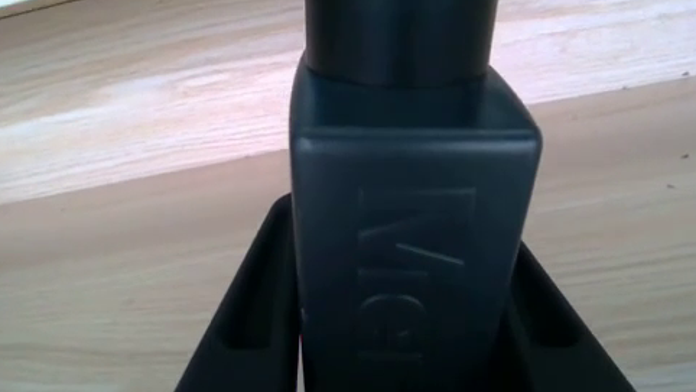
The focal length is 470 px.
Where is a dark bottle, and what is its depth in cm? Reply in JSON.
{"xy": [415, 143], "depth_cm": 6.3}
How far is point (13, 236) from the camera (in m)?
0.37
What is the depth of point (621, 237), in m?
0.22
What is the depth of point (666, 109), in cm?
33.9
